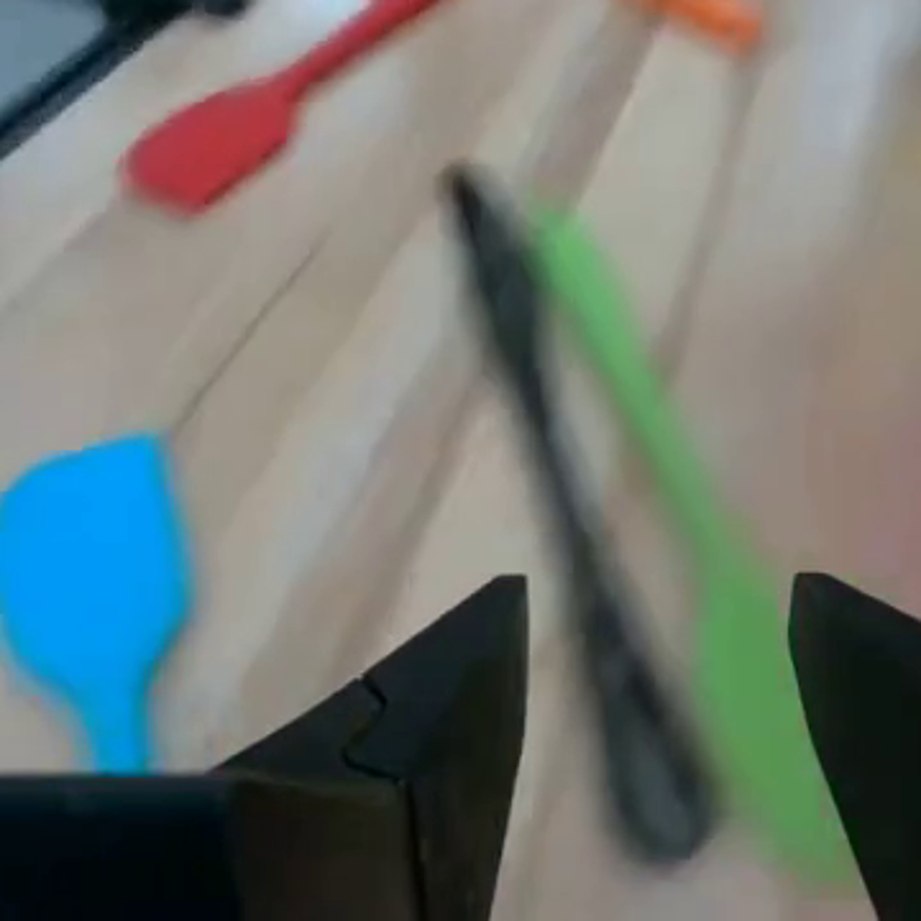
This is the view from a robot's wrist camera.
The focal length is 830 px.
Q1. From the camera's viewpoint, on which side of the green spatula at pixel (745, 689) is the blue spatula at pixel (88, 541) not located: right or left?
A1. right

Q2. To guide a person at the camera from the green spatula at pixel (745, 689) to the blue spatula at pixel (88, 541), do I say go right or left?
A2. left

